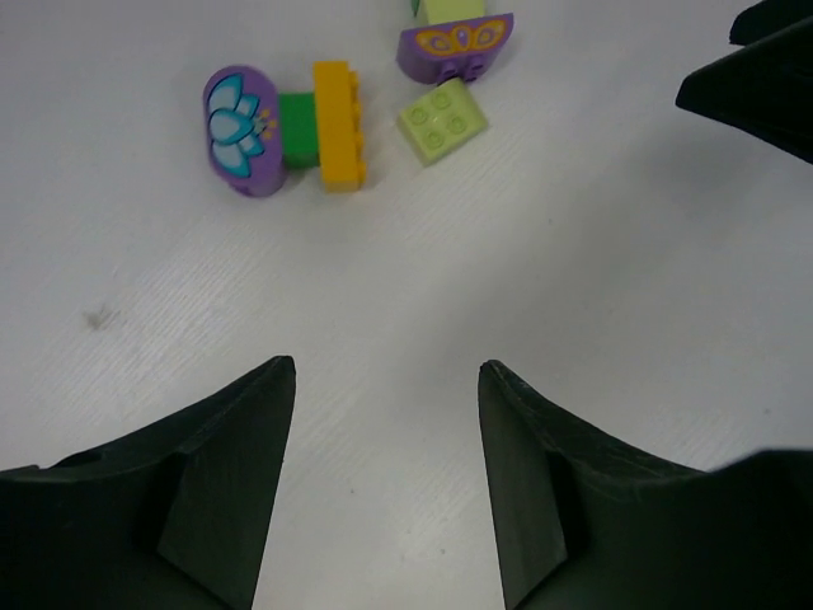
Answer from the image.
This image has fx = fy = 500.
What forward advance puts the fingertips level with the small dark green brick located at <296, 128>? 156 mm
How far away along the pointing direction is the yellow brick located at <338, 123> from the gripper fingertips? 159 mm
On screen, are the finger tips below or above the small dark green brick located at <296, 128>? below
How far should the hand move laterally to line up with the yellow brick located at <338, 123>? left by 28 mm
